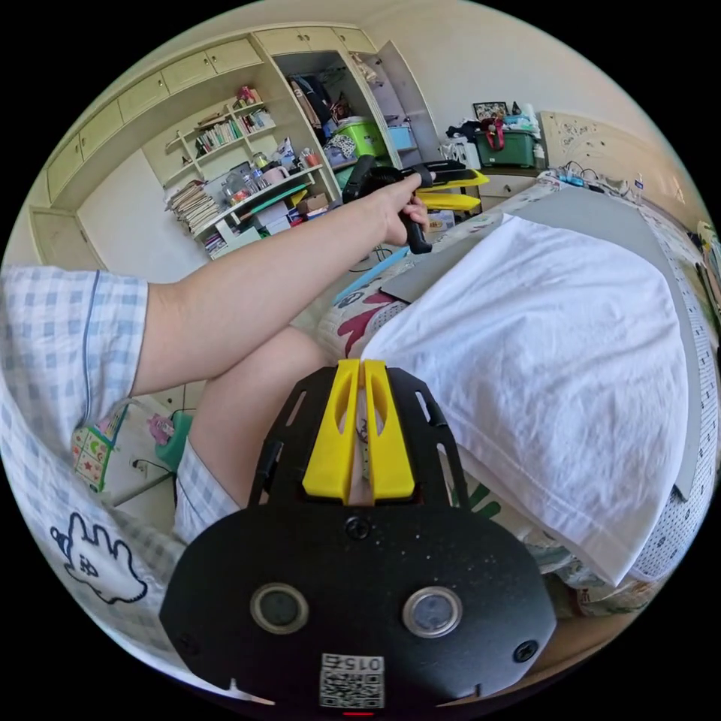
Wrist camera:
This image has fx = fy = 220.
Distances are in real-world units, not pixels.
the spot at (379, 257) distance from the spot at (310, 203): 1.26 m
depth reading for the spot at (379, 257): 2.54 m
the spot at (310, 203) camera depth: 2.38 m
